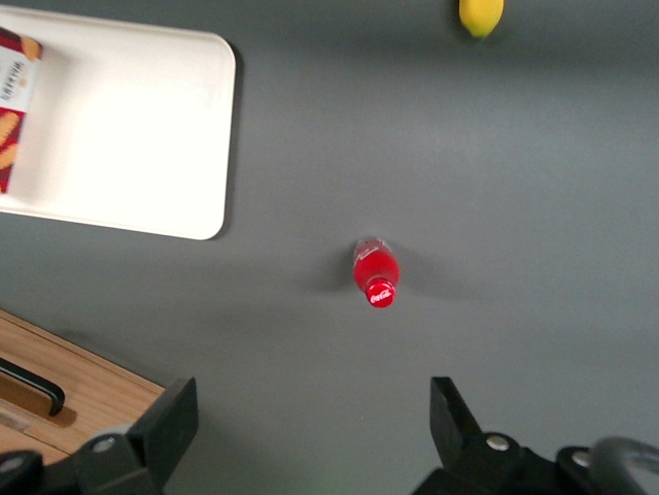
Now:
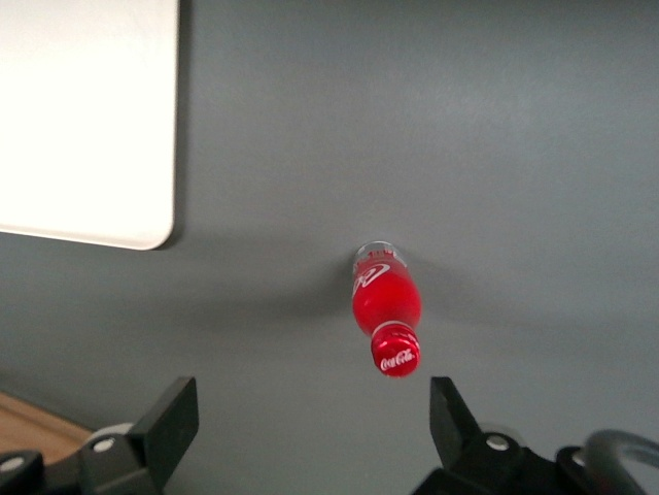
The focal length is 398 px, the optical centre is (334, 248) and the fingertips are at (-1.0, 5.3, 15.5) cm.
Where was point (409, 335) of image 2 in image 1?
[388, 282]
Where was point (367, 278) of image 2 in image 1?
[363, 254]
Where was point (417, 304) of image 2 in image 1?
[395, 269]
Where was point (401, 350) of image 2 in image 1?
[383, 290]
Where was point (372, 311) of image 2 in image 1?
[365, 272]
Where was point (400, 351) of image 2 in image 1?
[382, 291]
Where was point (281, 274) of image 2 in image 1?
[301, 259]
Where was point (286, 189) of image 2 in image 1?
[306, 197]
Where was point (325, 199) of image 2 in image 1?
[334, 204]
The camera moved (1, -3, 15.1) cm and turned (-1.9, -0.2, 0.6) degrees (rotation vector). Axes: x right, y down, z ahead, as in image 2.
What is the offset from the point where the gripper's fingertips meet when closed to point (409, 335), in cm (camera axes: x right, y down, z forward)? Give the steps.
Match in image 1: (388, 282)
Lens distortion: small
Without the rotation = (388, 282) rotated by (1.9, 0.2, -0.6) degrees = (390, 268)
Parallax in y = 268 - 335 = -67 px
Pixels from centre = 268 - 248 = 20 px
Depth = (focal length * move down - pixels from centre * move ahead) / parallax = (398 * (-3) - 20 * 15.1) / (-67) = (-1194 - 302) / (-67) = -1496 / (-67) = 22.3 cm
Right of the camera = (x - centre x) * depth / focal length = (409 - 334) * 22.3 / 398 = 4.2 cm
Down from the camera = (y - centre y) * depth / focal length = (335 - 248) * 22.3 / 398 = 4.9 cm
Offset = (right, down, depth) - fingertips = (4.2, 4.9, 22.3) - (-1.0, 5.3, 15.5) = (5.2, -0.4, 6.8) cm
If I closed now, would that point be between the fingertips? no
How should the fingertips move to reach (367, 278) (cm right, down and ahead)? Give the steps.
Match in image 1: (363, 254)
Lens distortion: small
Without the rotation = (363, 254) rotated by (1.9, 0.2, -0.6) degrees = (364, 240)
Parallax in y = 240 - 278 = -38 px
Pixels from centre = 240 - 248 = -8 px
Depth = (focal length * move down - pixels from centre * move ahead) / parallax = (398 * (-3) - (-8) * 15.1) / (-38) = (-1194 - (-120.8)) / (-38) = -1073.2 / (-38) = 28.2 cm
Right of the camera = (x - centre x) * depth / focal length = (367 - 334) * 28.2 / 398 = 2.3 cm
Down from the camera = (y - centre y) * depth / focal length = (278 - 248) * 28.2 / 398 = 2.1 cm
Offset = (right, down, depth) - fingertips = (2.3, 2.1, 28.2) - (-1.0, 5.3, 15.5) = (3.3, -3.2, 12.7) cm
If I closed now, would that point be between the fingertips? no
